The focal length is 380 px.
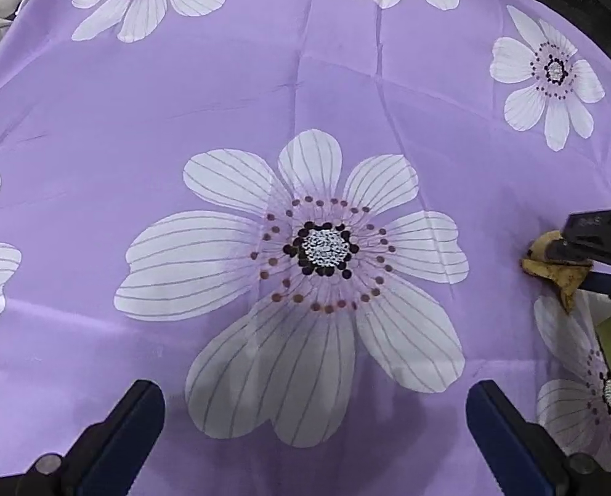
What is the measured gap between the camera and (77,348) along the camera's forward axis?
16.2 centimetres

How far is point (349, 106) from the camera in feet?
1.226

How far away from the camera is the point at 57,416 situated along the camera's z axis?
0.137 meters

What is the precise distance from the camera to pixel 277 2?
1.278ft

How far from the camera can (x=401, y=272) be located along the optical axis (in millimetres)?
256

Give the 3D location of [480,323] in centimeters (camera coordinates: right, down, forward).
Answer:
(12.5, 5.3, 24.8)

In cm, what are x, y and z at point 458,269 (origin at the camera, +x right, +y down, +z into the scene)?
(11.8, 1.5, 27.5)

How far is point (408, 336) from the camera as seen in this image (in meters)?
0.224

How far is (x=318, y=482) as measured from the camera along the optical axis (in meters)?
0.156

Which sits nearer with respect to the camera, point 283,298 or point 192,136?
point 283,298

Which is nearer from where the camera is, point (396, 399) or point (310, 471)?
point (310, 471)

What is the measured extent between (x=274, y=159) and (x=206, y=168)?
0.182ft

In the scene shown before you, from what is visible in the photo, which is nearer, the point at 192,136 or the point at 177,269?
the point at 177,269

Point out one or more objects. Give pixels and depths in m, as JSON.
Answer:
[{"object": "purple cloth", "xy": [319, 92], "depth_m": 0.374}]

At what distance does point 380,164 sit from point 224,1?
28.4cm

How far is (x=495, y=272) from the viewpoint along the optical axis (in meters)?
0.286

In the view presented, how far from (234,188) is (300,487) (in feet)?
0.636

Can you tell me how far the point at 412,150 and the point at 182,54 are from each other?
0.265 m
